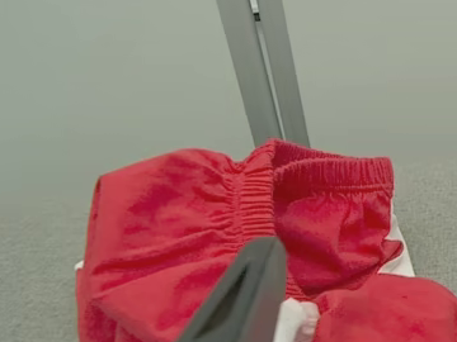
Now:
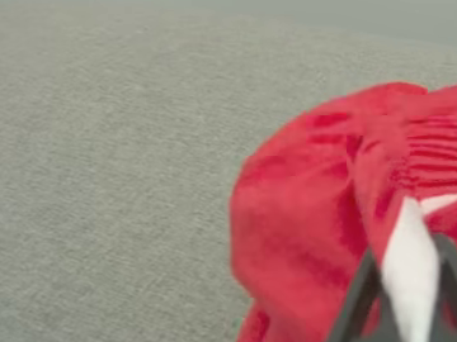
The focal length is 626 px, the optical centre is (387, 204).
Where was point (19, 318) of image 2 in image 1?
out of view
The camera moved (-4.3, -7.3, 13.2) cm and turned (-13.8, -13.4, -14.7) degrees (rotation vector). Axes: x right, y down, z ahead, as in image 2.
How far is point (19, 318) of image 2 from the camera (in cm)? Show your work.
Same point in image 1: out of view, so can't triangulate
Estimated depth ≈ 21.4 cm
